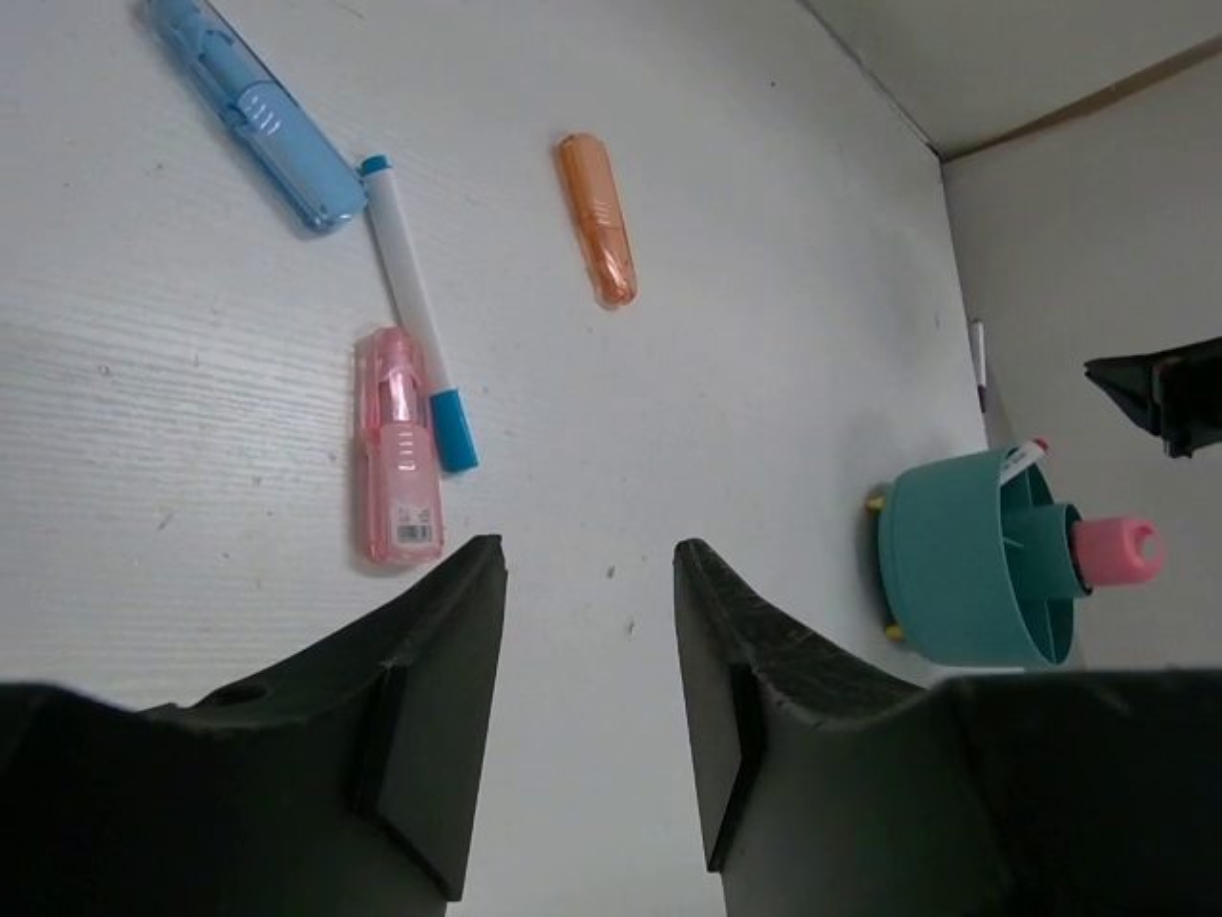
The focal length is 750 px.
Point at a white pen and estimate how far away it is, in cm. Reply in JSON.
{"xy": [451, 430], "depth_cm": 27.9}
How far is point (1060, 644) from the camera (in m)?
0.509
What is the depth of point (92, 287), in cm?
20.9
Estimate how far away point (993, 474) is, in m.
0.471
